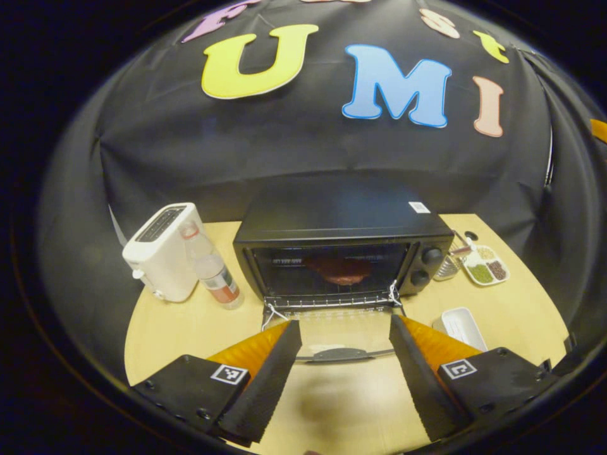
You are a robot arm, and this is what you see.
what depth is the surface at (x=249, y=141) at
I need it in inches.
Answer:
That's 20 inches.
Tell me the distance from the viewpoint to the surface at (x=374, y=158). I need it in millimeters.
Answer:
It's roughly 546 millimeters from the lens.
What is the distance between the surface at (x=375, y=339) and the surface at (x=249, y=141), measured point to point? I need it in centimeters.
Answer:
Just about 61 centimeters.
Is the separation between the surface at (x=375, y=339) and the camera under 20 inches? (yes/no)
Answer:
yes
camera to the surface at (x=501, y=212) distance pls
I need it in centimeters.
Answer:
Roughly 61 centimeters from the viewpoint.
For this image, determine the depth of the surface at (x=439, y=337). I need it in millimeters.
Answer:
Estimated at 83 millimeters.
